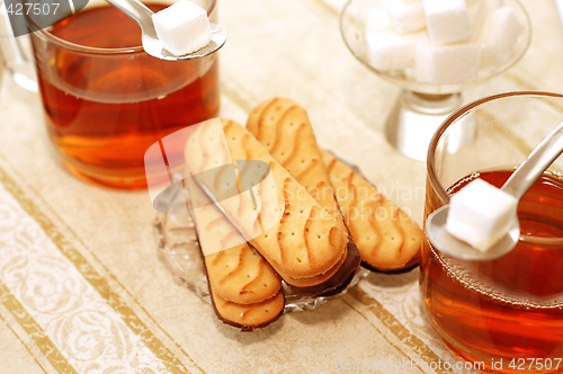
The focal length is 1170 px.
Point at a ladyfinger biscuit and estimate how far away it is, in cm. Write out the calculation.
Location: (287, 198)
Edge pixels: (198, 127), (329, 269)
Size in the image = sqrt((329 - 198)**2 + (269 - 127)**2) = 193 px
Real size ~ 8.1 cm
Distance from the camera = focal length * real size / size in the image = 1170 * 8.1 / 193 = 49.1 cm
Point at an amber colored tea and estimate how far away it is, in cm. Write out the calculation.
Location: (116, 97)
Edge pixels: (37, 65), (211, 117)
Size in the image = sqrt((211 - 37)**2 + (117 - 65)**2) = 182 px
Real size ~ 8.4 cm
Distance from the camera = focal length * real size / size in the image = 1170 * 8.4 / 182 = 54.0 cm
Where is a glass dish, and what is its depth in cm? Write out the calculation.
Location: (190, 255)
Edge pixels: (154, 230), (321, 304)
Size in the image = sqrt((321 - 154)**2 + (304 - 230)**2) = 183 px
Real size ~ 8.3 cm
Distance from the camera = focal length * real size / size in the image = 1170 * 8.3 / 183 = 53.1 cm
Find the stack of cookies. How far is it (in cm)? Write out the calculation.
Location: (284, 215)
Edge pixels: (185, 150), (403, 269)
Size in the image = sqrt((403 - 185)**2 + (269 - 150)**2) = 248 px
Real size ~ 10.8 cm
Distance from the camera = focal length * real size / size in the image = 1170 * 10.8 / 248 = 51.0 cm
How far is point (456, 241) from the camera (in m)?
0.428
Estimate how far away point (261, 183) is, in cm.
50.8
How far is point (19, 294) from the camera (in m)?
0.533
